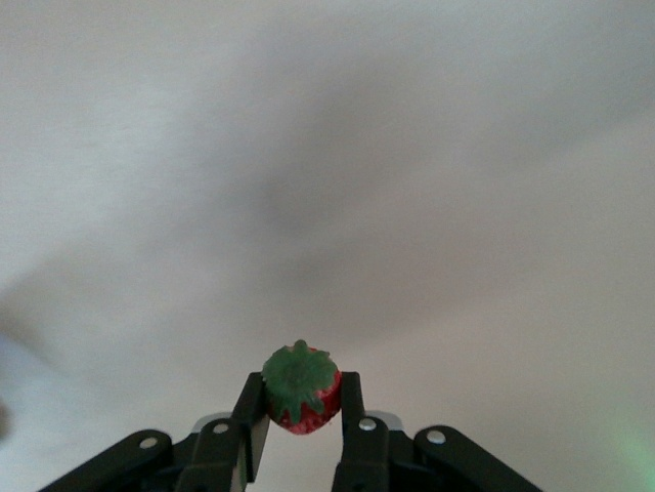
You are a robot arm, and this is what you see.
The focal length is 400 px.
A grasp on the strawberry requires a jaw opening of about 2.9 centimeters.
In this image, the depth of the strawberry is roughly 14.3 centimeters.
